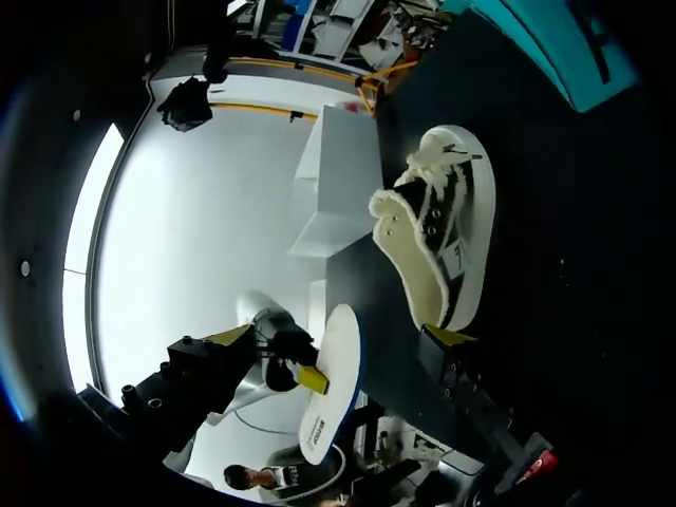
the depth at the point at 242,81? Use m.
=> 1.512 m
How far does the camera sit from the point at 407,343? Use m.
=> 0.328 m
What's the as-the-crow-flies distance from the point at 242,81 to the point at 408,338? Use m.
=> 2.351 m
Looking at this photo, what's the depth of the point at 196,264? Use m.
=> 1.398 m
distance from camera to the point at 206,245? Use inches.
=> 56.9 in
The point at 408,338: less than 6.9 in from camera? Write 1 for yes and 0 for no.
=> 0
